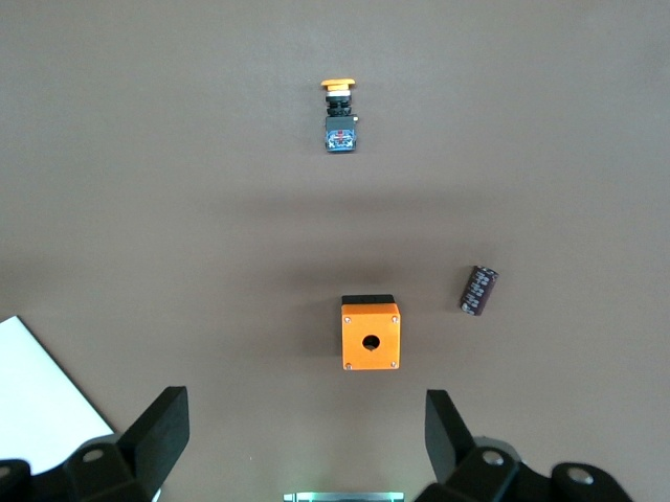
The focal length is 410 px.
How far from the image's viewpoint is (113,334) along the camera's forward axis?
0.57m

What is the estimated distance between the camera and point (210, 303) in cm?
55.9

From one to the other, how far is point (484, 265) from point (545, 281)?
3.58 inches

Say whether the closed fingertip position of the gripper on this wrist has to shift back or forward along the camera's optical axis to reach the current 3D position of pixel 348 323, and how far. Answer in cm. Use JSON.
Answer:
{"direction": "forward", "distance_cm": 33.8}

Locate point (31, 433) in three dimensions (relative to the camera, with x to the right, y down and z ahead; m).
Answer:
(-0.391, 0.232, 0.514)

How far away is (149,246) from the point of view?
1.753 feet

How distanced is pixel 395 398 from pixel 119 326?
1.351 feet

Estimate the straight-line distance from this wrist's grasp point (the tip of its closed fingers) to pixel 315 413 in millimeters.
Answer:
485

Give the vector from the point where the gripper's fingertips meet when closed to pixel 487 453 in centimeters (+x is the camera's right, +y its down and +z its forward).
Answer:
(5.0, -0.8, -6.0)

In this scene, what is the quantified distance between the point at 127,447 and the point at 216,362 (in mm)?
497

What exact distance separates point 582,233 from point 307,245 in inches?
14.32

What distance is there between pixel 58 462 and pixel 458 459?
61.0 centimetres

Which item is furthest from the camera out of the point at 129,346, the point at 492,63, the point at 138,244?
the point at 129,346

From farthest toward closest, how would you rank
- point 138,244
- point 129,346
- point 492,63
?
point 129,346, point 138,244, point 492,63

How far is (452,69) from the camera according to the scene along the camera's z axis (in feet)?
1.55

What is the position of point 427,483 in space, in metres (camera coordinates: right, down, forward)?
(0.146, 0.376, 0.653)

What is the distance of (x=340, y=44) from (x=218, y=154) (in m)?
0.20

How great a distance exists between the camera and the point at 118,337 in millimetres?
574

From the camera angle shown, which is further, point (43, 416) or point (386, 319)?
point (43, 416)

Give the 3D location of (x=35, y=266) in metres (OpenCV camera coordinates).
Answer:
(-0.409, 0.018, 0.542)

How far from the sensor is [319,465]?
2.104 feet

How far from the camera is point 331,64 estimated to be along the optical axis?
470 mm

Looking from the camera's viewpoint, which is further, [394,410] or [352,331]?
[394,410]

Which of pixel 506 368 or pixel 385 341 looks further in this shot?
pixel 506 368

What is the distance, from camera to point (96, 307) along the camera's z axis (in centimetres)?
56.0

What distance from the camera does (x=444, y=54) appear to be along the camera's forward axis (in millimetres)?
467

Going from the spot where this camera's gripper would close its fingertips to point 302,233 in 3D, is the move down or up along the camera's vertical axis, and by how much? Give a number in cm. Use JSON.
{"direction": "up", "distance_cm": 8.4}
